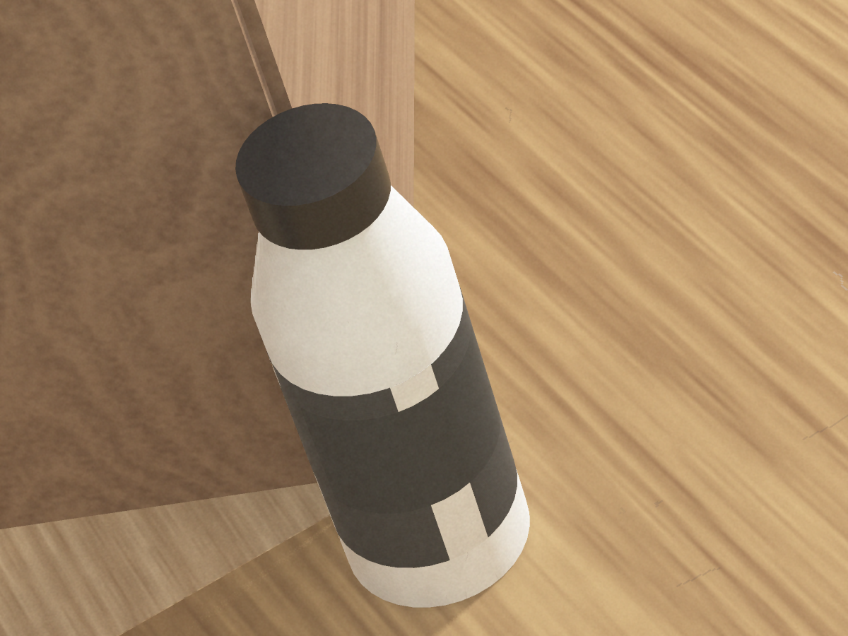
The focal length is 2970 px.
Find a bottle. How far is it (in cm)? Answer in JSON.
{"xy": [378, 362], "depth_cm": 62.5}
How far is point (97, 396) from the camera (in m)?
0.70
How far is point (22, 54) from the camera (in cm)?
61.9
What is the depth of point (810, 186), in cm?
75.0
